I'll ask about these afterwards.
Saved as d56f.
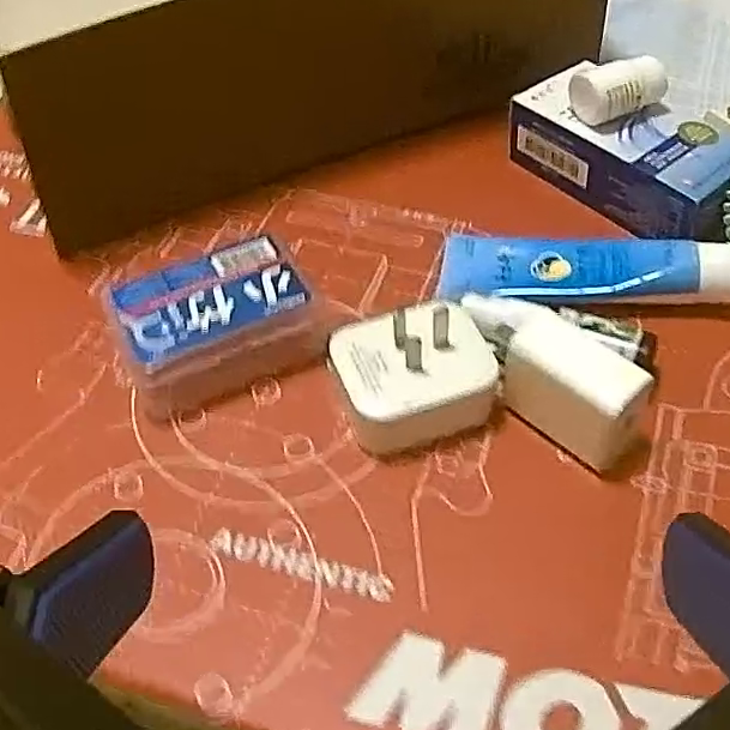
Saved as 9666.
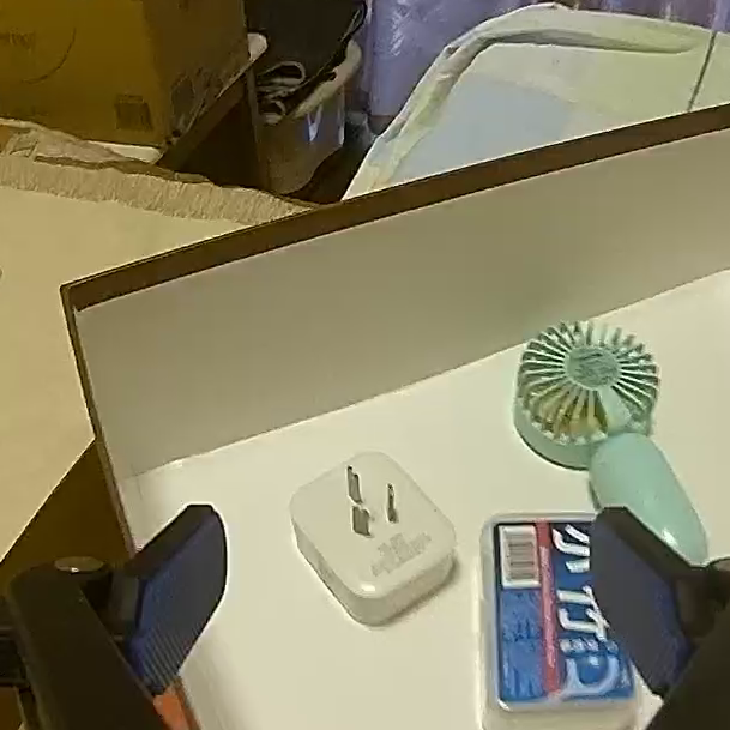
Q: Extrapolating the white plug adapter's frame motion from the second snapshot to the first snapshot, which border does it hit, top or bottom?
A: top
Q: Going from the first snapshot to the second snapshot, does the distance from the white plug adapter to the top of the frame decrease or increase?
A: increase
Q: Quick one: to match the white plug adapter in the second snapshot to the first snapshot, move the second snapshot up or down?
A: up
